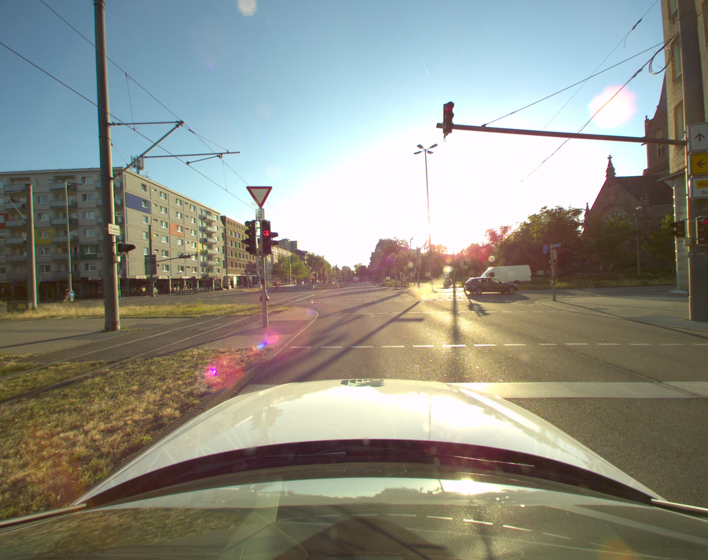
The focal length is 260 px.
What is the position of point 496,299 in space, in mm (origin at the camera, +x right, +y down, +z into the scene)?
(9503, 1392, 18276)

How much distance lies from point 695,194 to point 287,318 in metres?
14.0

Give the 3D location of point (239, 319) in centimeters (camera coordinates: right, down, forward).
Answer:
(-505, 172, 1115)

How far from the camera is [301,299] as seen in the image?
21.8m

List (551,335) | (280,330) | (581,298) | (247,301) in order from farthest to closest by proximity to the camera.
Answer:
(247,301)
(581,298)
(280,330)
(551,335)

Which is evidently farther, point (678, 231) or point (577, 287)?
point (577, 287)

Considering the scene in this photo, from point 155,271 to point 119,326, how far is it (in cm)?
4295

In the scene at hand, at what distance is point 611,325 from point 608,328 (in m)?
0.84

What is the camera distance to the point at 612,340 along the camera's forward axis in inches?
245

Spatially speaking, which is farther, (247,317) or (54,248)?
(54,248)

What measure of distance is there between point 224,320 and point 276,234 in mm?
4782

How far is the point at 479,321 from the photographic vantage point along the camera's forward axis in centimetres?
913

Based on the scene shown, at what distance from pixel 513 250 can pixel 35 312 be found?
82.9 m

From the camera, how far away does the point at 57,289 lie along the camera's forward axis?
4341cm

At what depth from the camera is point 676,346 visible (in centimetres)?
571

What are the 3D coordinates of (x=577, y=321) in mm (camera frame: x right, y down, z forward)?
(7417, 1441, 8984)

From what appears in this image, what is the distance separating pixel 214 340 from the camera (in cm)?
688

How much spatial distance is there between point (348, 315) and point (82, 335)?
869 cm

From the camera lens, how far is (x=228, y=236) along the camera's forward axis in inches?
3012

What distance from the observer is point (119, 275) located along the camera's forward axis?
136 feet

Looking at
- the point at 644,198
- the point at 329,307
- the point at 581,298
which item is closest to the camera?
the point at 329,307

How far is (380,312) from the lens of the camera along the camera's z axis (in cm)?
1213

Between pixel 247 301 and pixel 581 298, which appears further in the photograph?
pixel 247 301
